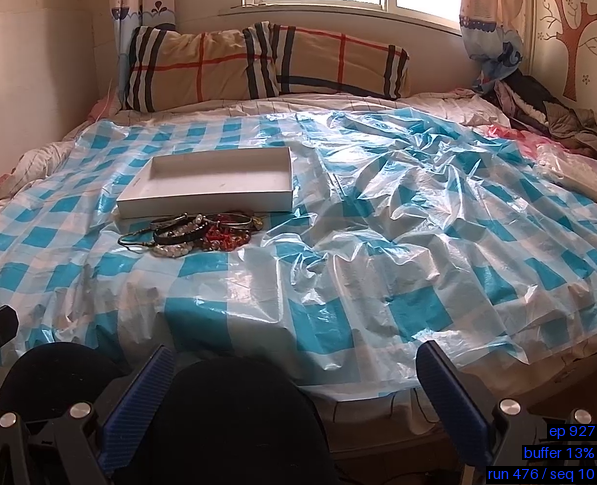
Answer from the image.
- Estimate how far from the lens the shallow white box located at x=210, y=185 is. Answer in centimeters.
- roughly 52.3 centimetres
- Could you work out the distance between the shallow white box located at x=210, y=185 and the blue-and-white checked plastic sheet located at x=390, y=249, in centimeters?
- roughly 33.9 centimetres
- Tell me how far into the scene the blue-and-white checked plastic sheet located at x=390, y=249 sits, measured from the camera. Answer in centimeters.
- roughly 35.1 centimetres
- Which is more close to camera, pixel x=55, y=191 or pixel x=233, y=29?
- pixel x=55, y=191
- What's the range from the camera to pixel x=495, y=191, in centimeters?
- roughly 48.1 centimetres
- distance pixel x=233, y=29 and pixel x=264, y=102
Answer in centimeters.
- roughly 46.5 centimetres
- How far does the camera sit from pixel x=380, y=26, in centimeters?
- roughly 107.6 centimetres
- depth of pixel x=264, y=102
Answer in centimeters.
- roughly 101.1 centimetres
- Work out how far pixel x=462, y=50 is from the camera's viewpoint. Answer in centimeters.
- roughly 112.2 centimetres
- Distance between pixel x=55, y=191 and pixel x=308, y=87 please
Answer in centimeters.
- roughly 97.3 centimetres
